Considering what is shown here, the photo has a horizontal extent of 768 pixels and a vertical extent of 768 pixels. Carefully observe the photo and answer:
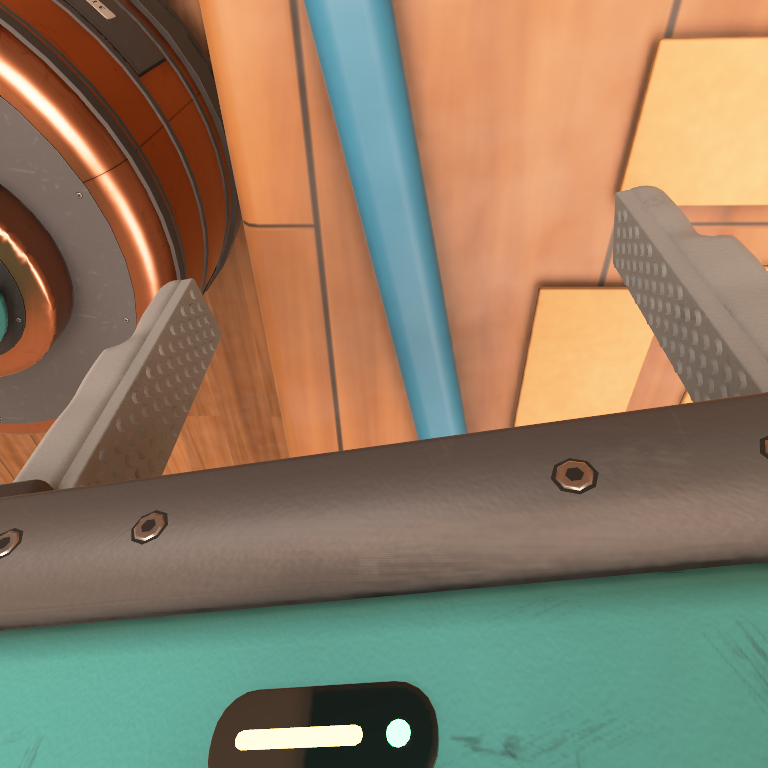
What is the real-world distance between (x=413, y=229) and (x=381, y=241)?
12mm

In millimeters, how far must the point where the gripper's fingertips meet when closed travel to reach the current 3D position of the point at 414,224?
43

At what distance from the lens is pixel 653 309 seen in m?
0.119

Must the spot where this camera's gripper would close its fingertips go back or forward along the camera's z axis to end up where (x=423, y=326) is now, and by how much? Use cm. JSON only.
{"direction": "forward", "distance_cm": 6.2}

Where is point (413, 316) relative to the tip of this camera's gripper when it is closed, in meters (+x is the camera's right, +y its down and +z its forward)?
(0.007, 0.005, 0.060)

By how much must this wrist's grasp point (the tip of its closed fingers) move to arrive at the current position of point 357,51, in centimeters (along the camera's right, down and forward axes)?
(-1.1, -6.1, 0.3)

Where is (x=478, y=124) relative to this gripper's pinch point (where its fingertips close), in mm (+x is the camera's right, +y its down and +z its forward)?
(27, -54, 31)

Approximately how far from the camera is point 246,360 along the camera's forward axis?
1.257 metres

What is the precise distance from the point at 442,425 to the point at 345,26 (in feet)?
0.509

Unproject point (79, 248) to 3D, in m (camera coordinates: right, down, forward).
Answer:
(-0.327, -0.146, 0.594)

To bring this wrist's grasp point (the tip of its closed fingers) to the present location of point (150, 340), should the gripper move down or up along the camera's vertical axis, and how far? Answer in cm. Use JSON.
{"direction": "down", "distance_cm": 2.1}

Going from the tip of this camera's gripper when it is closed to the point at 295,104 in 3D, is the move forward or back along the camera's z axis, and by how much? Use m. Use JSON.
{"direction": "forward", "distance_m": 0.029}

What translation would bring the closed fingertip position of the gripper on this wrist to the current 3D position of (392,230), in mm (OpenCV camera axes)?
(-1, -21, 37)

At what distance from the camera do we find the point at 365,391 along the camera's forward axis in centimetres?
25.9

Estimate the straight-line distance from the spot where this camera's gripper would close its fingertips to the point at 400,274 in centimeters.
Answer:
4.9

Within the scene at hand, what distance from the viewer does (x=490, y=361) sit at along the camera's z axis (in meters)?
0.245

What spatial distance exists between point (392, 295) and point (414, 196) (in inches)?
1.49

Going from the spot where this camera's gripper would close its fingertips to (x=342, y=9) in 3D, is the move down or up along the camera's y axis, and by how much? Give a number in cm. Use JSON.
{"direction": "up", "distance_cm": 6.8}

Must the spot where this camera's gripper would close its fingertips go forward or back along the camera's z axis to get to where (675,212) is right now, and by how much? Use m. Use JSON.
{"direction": "back", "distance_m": 0.030}

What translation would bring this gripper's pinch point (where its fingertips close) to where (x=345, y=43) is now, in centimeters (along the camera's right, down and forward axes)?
(-1.4, -6.2, 0.2)
